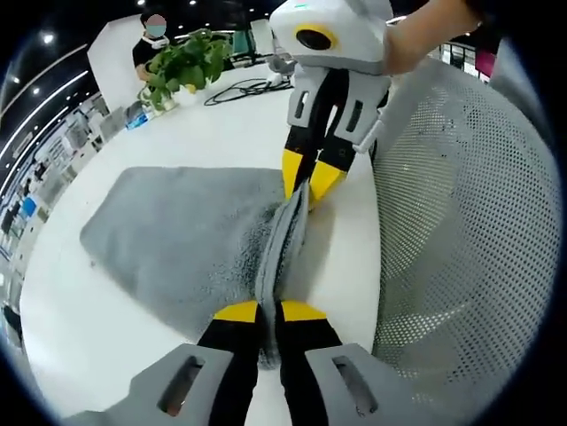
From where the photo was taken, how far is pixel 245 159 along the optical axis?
254 mm

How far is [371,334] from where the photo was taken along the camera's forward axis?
10.4 cm

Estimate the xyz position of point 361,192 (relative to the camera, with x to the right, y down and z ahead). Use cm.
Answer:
(9.2, -2.6, 19.1)

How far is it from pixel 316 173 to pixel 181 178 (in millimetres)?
180

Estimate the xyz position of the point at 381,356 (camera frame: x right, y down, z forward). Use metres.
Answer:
(0.074, 0.101, 0.091)

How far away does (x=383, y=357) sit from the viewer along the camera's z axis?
0.089 m

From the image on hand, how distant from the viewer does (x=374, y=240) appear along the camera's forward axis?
0.153 meters

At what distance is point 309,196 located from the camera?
160 mm

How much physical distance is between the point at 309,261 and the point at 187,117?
54.5cm

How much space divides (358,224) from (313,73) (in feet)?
0.483

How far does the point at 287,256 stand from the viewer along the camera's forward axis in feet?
0.449

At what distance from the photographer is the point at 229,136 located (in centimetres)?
31.2

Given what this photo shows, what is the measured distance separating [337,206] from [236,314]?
0.140m

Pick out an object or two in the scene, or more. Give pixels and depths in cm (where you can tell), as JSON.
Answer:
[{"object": "white table", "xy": [221, 133], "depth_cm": 32.8}, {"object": "grey towel", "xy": [190, 236], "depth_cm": 16.4}, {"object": "potted plant", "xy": [184, 64]}]

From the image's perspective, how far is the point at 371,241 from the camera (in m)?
0.153

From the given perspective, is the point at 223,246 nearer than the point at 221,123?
Yes

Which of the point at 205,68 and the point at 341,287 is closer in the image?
the point at 341,287

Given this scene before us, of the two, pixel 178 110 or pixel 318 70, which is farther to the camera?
pixel 178 110
